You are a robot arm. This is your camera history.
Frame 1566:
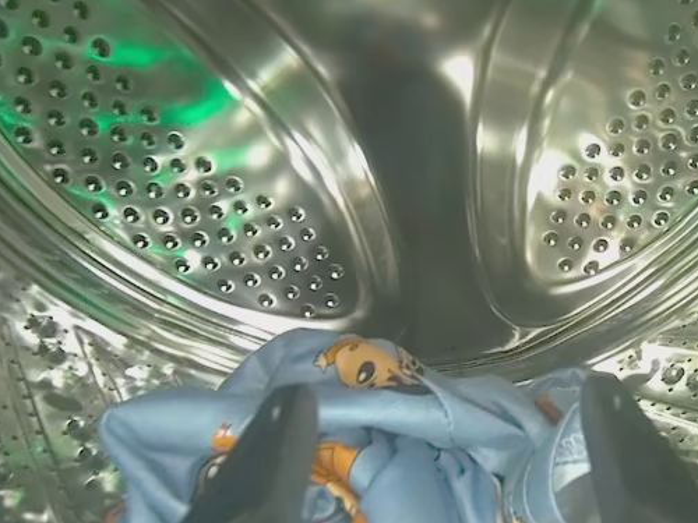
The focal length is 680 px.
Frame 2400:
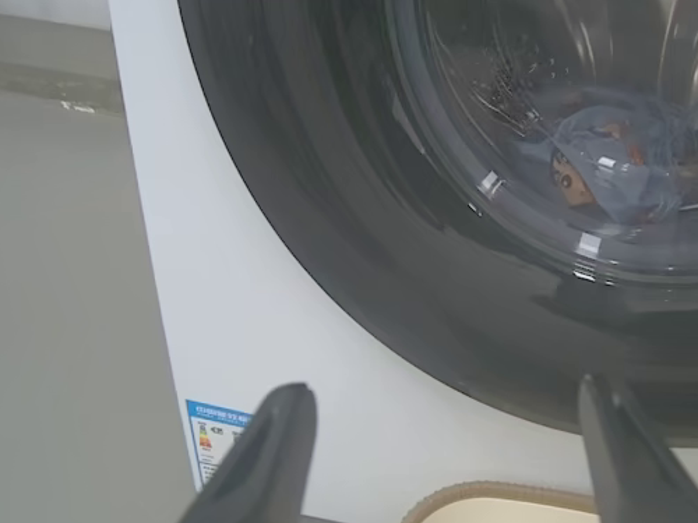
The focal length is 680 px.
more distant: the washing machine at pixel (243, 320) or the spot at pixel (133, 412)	the spot at pixel (133, 412)
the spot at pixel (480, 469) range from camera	19.8 inches
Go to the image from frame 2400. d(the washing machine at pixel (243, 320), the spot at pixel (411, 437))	5.9 inches
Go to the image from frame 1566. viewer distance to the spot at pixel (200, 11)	14.9 inches
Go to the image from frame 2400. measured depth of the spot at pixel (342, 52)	14.3 inches
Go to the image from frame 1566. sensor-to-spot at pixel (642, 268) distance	14.5 inches
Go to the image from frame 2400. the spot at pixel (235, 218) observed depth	17.8 inches
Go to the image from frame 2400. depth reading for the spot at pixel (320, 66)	14.4 inches
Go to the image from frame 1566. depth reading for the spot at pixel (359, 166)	15.8 inches
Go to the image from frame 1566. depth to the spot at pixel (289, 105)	15.4 inches
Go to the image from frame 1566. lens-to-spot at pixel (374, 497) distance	5.8 inches
